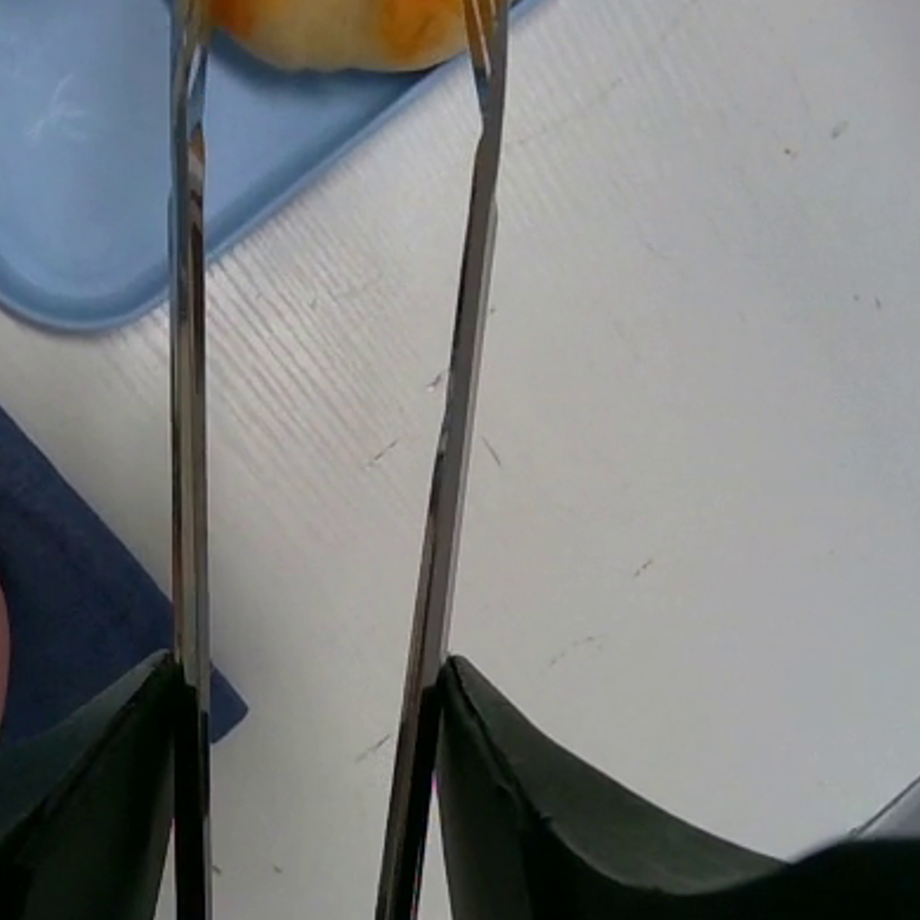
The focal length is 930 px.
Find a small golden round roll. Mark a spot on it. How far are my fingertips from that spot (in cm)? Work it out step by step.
Where the fingertips would meet: at (308, 671), depth ≈ 14.9 cm
Small golden round roll: at (296, 29), depth ≈ 23.5 cm
Ahead = object depth − fingertip depth = 23.5 − 14.9 = 8.6 cm
Right of the fingertips ≈ -0.7 cm
Down from the fingertips ≈ -15.5 cm
Straight-line distance = √(ahead² + right² + down²) = √(8.6² + (-0.7)² + (-15.5)²) = 17.7 cm
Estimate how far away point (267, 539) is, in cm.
30.0
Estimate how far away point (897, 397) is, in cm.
35.3
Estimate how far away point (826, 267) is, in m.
0.33
